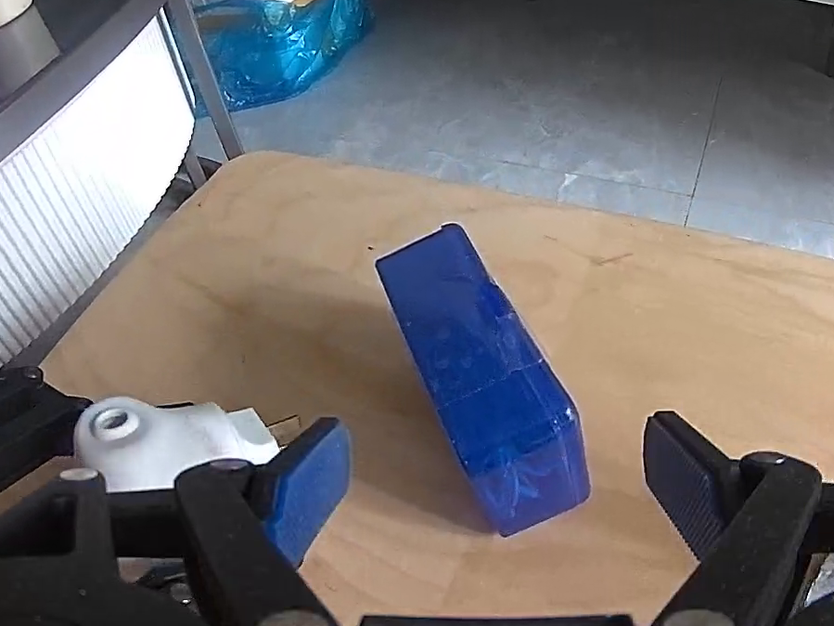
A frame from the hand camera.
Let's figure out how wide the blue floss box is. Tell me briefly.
Around 3.2 centimeters, I'd say.

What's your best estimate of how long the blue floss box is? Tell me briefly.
I make the blue floss box about 9.6 centimeters.

